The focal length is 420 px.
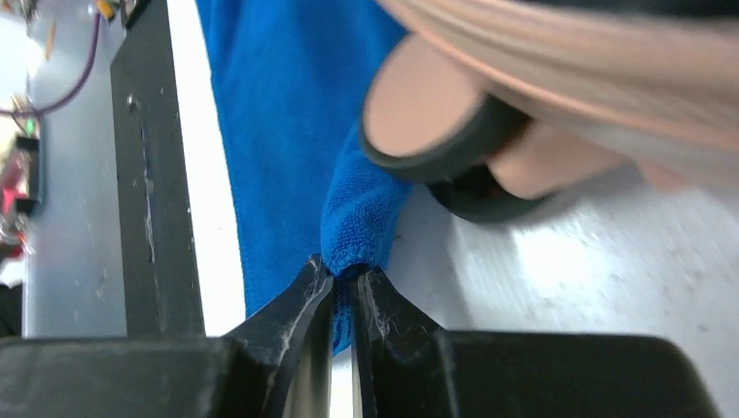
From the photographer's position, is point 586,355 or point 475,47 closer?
point 586,355

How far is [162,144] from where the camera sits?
360mm

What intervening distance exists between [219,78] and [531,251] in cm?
22.3

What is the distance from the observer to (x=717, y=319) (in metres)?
0.118

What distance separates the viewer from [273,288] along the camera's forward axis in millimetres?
222

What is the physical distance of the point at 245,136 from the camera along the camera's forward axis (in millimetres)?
251

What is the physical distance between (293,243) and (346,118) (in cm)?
6.9

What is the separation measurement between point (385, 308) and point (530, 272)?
7.7 centimetres

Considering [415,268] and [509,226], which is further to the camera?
[415,268]

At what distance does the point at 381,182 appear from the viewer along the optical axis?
0.152 metres

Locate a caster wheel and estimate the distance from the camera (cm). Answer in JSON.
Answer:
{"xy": [427, 110], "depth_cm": 12.0}

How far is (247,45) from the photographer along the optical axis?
0.254 m

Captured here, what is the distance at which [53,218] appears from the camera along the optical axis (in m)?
0.573

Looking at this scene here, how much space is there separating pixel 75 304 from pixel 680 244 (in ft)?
1.865

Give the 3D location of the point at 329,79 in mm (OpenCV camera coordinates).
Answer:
(-20, -64, 208)

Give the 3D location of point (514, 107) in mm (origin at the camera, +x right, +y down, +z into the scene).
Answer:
(35, -24, 103)

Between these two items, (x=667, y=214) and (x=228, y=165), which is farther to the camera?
(x=228, y=165)

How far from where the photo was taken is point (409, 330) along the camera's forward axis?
0.274ft
